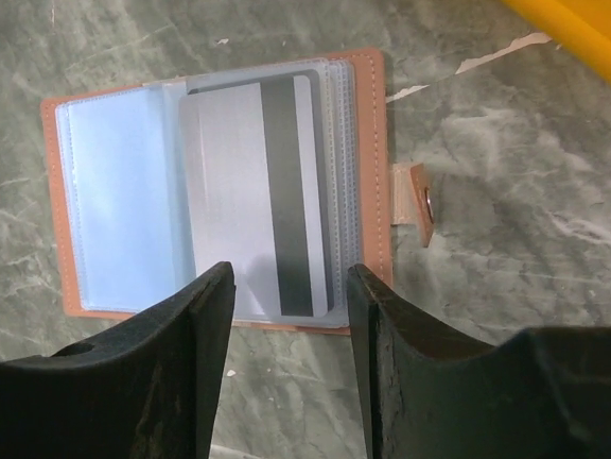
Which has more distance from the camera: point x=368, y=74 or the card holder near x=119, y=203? the card holder near x=119, y=203
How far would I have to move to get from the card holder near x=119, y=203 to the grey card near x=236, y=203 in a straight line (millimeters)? roughly 63 millimetres
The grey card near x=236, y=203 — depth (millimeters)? roughly 168 millimetres
